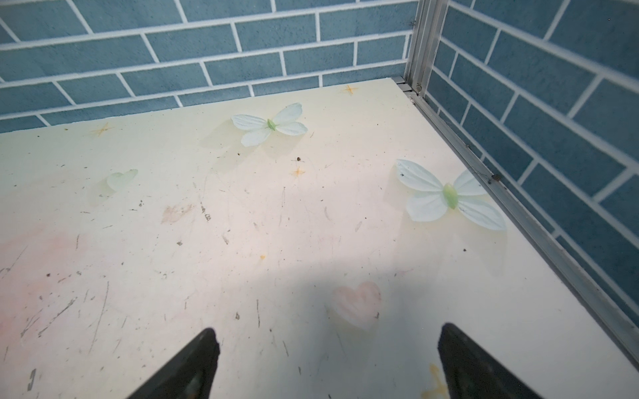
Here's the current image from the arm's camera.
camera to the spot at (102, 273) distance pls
19.2 centimeters.

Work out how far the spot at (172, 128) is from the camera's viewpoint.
32.8 centimeters.

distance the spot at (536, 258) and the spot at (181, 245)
30.3 centimeters.

